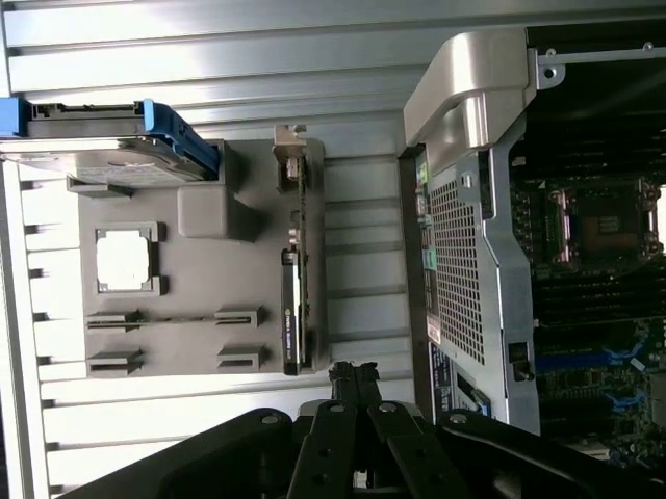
farther item, pixel [308, 387] vs pixel [507, 152] ... pixel [308, 387]
depth reading for pixel [392, 424] ... 0.100 meters
pixel [106, 452] depth estimate ... 0.375 meters
pixel [210, 381] observed depth ... 0.374 meters
depth of pixel [282, 116] ... 0.371 meters
depth of pixel [306, 36] ... 0.369 meters
distance from pixel [308, 387] to pixel [392, 424] ... 0.287 meters
